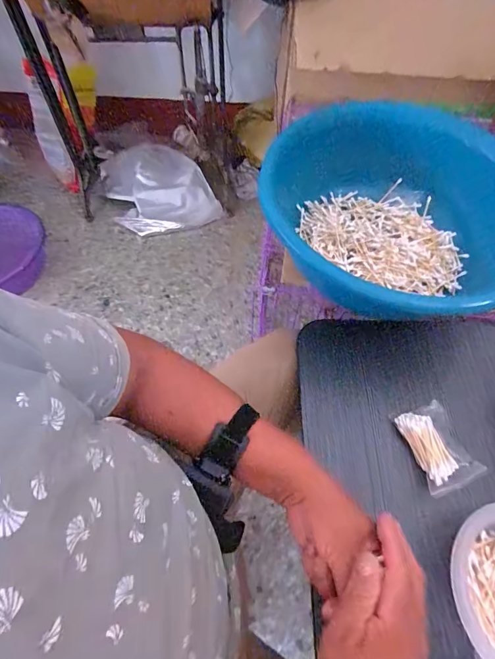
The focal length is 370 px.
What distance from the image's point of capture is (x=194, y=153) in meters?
1.327

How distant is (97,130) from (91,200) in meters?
0.262

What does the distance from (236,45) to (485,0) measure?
0.533 metres

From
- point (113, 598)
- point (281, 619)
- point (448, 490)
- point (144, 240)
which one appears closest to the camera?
point (113, 598)

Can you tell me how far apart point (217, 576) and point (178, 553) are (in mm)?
76

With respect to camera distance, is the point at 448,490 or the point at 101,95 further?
the point at 101,95

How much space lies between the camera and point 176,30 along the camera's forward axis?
0.943 metres

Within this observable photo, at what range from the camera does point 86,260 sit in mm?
1212

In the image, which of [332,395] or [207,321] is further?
[207,321]

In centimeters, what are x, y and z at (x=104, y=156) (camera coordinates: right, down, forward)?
(-51.3, -61.9, 131.2)

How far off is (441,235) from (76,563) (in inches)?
25.64

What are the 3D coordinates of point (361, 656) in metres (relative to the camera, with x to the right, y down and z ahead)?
(0.081, 0.234, 0.261)

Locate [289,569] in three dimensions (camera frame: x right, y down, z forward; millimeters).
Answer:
(96, 545, 831)

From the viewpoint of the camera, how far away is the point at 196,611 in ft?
0.903

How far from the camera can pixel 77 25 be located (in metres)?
0.903

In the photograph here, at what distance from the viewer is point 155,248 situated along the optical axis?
1.201 meters

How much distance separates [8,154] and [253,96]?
90.9cm

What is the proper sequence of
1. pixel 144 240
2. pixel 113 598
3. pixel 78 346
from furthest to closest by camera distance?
pixel 144 240
pixel 78 346
pixel 113 598

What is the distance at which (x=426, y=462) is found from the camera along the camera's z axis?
0.450 m

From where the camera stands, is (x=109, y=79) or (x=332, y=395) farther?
(x=109, y=79)

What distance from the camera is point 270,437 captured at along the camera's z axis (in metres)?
0.363

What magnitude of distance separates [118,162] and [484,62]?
103.1cm

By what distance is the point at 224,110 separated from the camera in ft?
3.918
